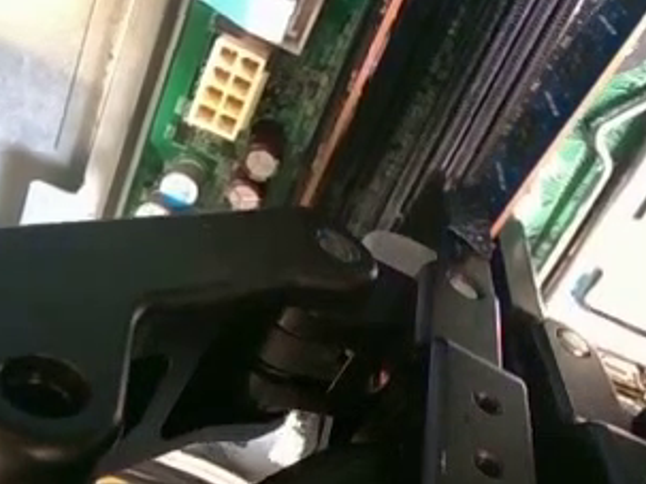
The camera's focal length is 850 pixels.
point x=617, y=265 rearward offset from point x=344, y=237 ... 0.064 meters
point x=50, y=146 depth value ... 0.210 meters
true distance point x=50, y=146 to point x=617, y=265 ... 0.135 meters
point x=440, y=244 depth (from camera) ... 0.139 meters
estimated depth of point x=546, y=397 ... 0.111 meters
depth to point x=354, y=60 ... 0.173 meters
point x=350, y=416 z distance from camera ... 0.113 meters
